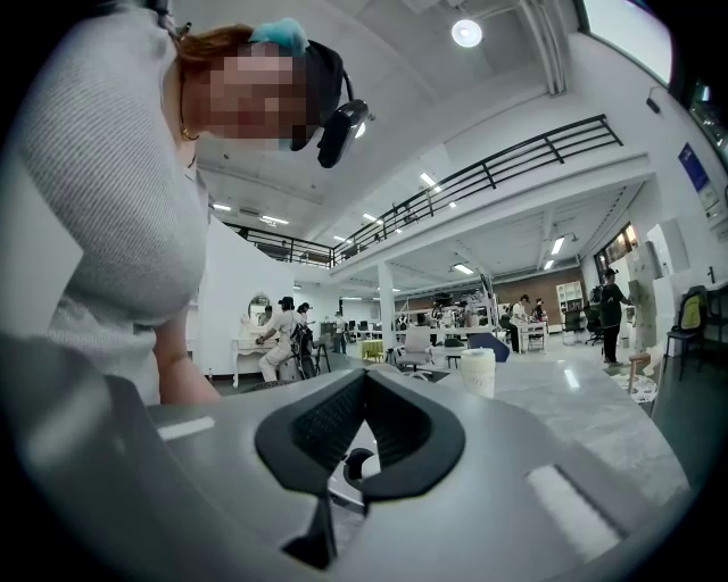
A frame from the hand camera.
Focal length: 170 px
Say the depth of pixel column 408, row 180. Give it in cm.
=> The depth is 531.3 cm.
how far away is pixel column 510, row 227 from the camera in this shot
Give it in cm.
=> Looks like 282.8 cm.
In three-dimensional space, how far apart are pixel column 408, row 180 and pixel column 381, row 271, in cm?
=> Somewhere around 372.5 cm.
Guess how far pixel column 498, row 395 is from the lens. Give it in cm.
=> Its depth is about 43.7 cm.
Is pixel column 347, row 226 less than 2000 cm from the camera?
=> Yes
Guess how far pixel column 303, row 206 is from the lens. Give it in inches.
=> Approximately 257.7 in.
